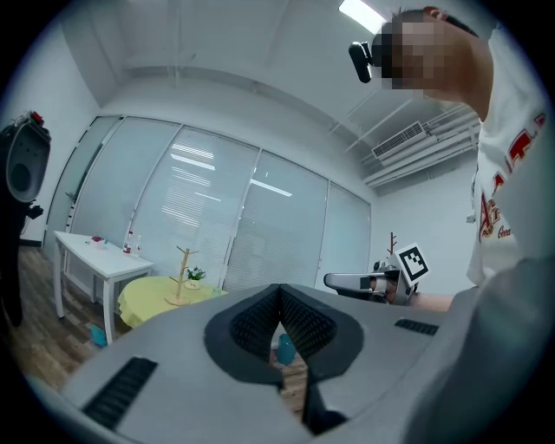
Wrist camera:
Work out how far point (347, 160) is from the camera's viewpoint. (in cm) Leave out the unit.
216.3
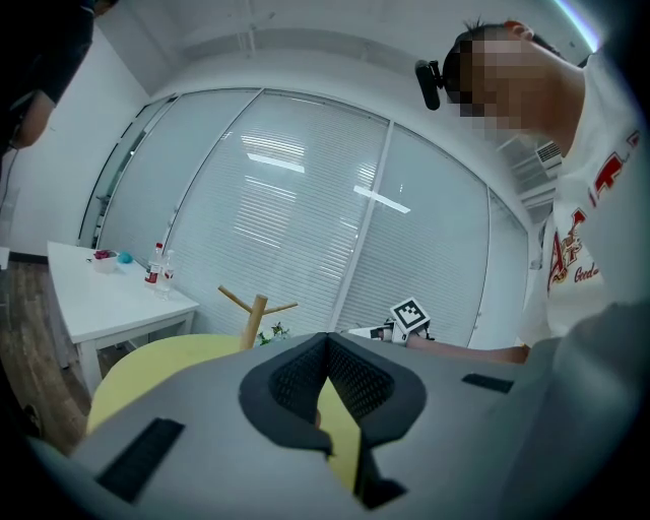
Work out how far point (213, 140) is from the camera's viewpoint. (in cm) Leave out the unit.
74.9
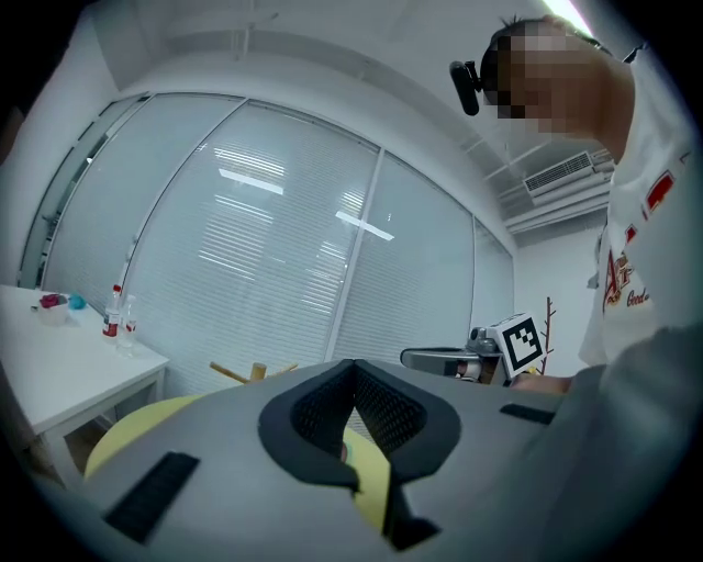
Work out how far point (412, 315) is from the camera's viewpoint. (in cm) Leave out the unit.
94.1
